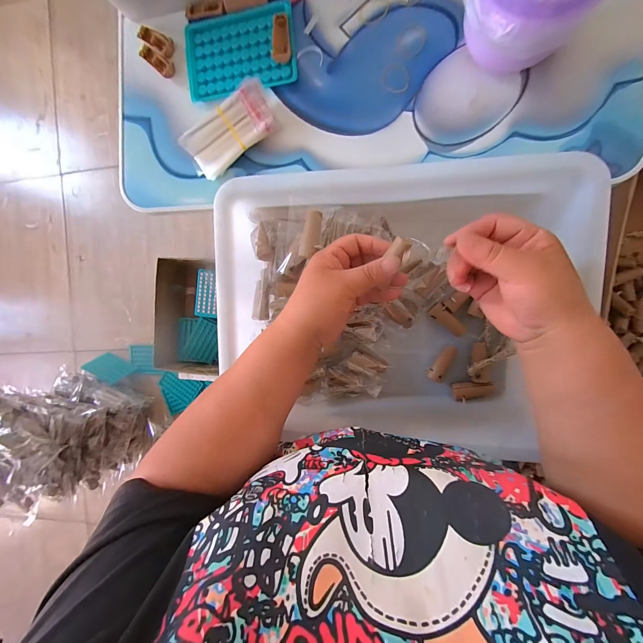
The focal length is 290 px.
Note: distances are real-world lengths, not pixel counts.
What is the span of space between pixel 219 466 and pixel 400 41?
0.48 metres

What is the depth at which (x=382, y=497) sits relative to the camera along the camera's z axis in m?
0.21

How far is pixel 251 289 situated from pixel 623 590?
37.0 cm

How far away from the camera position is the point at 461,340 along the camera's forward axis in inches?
15.00

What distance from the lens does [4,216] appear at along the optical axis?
1.09 m

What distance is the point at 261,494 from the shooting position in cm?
21.3

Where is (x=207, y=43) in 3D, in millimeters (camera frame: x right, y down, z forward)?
(-140, -341, 360)

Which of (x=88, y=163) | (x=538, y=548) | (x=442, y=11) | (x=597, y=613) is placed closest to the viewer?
(x=597, y=613)

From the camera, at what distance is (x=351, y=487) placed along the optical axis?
0.692 ft

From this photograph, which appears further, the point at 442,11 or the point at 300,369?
the point at 442,11

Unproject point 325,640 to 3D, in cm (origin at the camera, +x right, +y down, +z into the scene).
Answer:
(0.2, 16.7, 15.4)

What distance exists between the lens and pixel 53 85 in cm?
103.2

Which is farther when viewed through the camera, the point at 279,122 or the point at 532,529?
the point at 279,122

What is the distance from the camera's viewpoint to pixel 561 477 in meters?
0.25

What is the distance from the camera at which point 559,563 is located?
0.16 meters

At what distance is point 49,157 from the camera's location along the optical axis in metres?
1.06

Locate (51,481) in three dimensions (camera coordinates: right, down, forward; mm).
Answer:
(-650, 384, 708)

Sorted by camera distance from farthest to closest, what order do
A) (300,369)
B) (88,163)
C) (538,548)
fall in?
(88,163) > (300,369) > (538,548)

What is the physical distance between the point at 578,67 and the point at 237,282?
419mm

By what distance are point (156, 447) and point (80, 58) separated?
1424 mm

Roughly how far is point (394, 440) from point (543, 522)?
0.11 meters

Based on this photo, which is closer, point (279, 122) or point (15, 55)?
point (279, 122)

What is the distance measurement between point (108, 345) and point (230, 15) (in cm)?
99.1
